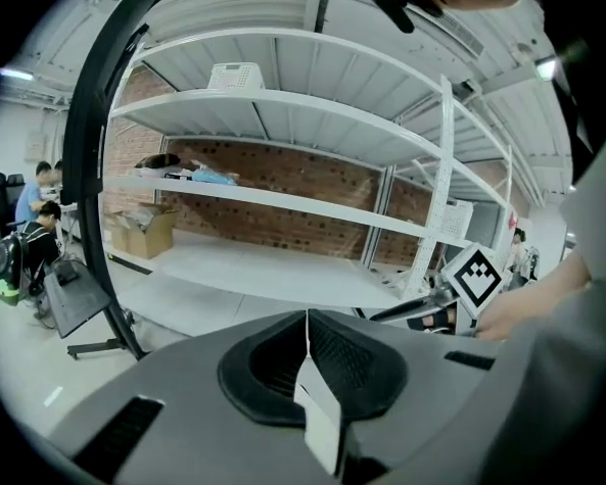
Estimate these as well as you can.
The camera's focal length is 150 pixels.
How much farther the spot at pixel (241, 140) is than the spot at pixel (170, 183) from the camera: 0.470 m.
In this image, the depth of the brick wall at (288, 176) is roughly 1.158 m.
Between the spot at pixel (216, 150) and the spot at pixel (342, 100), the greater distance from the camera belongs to the spot at pixel (216, 150).
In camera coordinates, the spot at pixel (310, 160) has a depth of 1.136 m.
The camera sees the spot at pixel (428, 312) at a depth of 0.148 m.
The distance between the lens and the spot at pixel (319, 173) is 1.167 m.
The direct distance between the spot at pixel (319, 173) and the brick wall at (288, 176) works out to 0.246 m.
